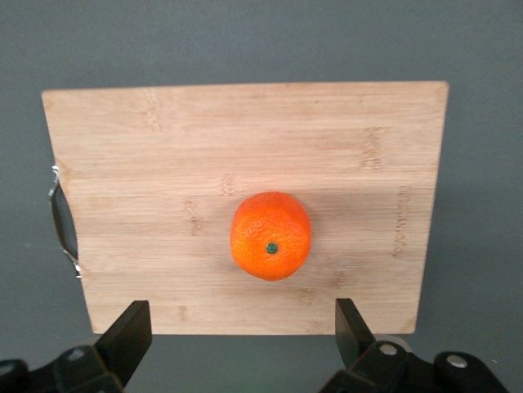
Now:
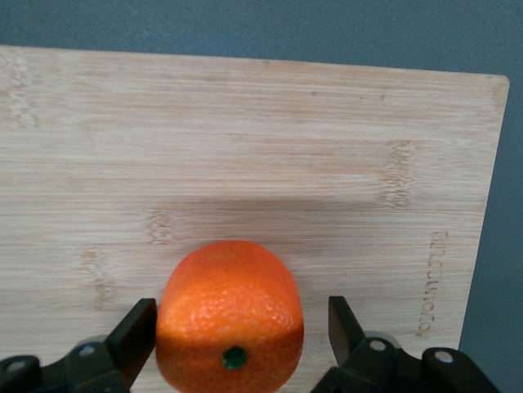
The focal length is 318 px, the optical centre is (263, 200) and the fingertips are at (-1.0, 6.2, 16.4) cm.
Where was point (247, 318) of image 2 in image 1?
[278, 227]
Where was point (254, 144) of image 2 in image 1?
[281, 134]
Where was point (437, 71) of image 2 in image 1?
[396, 82]
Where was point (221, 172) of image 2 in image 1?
[262, 151]
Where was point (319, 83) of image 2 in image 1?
[320, 95]
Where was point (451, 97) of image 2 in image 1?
[407, 97]
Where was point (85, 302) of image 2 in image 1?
[186, 230]
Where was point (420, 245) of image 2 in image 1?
[391, 194]
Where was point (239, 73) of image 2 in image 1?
[271, 92]
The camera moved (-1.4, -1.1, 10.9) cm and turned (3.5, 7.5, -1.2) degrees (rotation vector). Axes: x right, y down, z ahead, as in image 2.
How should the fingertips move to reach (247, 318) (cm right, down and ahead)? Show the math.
Same point in image 1: (278, 227)
Lens distortion: small
With the camera's turn undone = (278, 227) rotated by (-3.5, -7.5, 1.2) degrees = (235, 247)
Disparity in y = 247 - 318 = -71 px
Pixels from centre = 247 - 200 = 47 px
Depth = (focal length * move down - pixels from centre * move ahead) / disparity = (318 * (-1.1) - 47 * 10.9) / (-71) = (-349.8 - 512.3) / (-71) = -862.1 / (-71) = 12.1 cm
Right of the camera = (x - centre x) * depth / focal length = (247 - 263) * 12.1 / 318 = -0.6 cm
Down from the camera = (y - centre y) * depth / focal length = (318 - 200) * 12.1 / 318 = 4.5 cm
From the fingertips = (right, down, depth) - fingertips = (-0.6, 4.5, 12.1) - (-1.0, 6.2, 16.4) = (0.4, -1.7, -4.3) cm
Between the fingers? no
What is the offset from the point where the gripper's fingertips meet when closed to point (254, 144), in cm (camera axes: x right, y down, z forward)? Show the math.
Same point in image 1: (281, 134)
Lens distortion: small, but the point shifts too little to triangulate reliably
Depth by eye: about 15.7 cm
Right of the camera = (x - centre x) * depth / focal length = (254 - 263) * 15.7 / 318 = -0.4 cm
Down from the camera = (y - centre y) * depth / focal length = (144 - 200) * 15.7 / 318 = -2.8 cm
From the fingertips = (right, down, depth) - fingertips = (-0.4, -2.8, 15.7) - (-1.0, 6.2, 16.4) = (0.6, -9.0, -0.7) cm
Between the fingers? no
